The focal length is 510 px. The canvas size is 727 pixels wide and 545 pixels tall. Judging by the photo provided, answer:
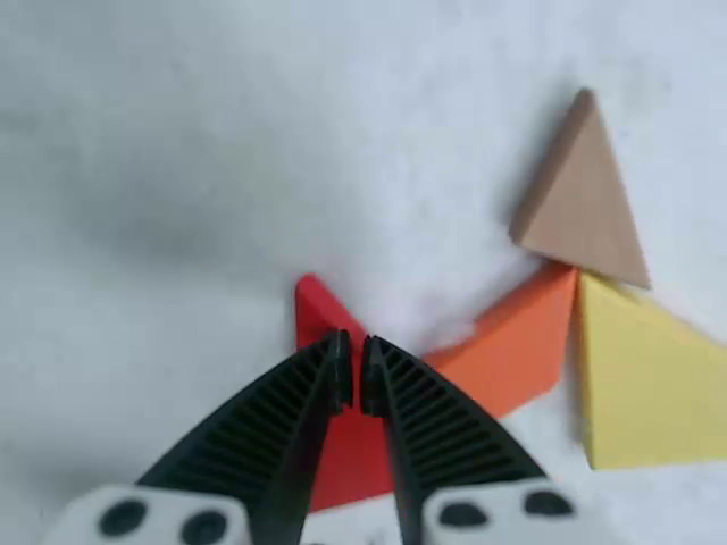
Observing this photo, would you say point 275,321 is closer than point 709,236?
No

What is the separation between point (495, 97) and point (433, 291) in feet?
0.159

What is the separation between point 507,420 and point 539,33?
4.20 inches

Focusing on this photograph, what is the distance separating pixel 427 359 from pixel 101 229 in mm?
89

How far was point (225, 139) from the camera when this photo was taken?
11.3 centimetres

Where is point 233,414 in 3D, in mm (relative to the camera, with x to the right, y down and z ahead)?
(-27, 27, 97)

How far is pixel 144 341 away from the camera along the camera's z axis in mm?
146

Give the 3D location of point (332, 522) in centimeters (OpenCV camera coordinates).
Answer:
(-1.5, 8.9, 18.3)

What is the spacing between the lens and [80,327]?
0.145m

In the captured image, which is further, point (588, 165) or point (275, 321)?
point (275, 321)

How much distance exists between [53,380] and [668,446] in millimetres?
179

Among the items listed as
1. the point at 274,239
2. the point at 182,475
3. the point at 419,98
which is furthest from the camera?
the point at 274,239

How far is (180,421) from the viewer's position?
0.163m

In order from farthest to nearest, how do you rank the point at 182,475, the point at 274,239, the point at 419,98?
the point at 274,239
the point at 419,98
the point at 182,475

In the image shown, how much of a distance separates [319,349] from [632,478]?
0.115 metres

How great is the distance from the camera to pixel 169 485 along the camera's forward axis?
81 millimetres

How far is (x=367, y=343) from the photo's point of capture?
12.3 centimetres

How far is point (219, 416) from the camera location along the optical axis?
96mm

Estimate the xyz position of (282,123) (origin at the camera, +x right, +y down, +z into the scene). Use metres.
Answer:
(-0.020, -0.032, 0.110)

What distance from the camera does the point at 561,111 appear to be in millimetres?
104

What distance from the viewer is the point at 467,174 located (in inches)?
4.42

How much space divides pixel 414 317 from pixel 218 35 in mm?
78
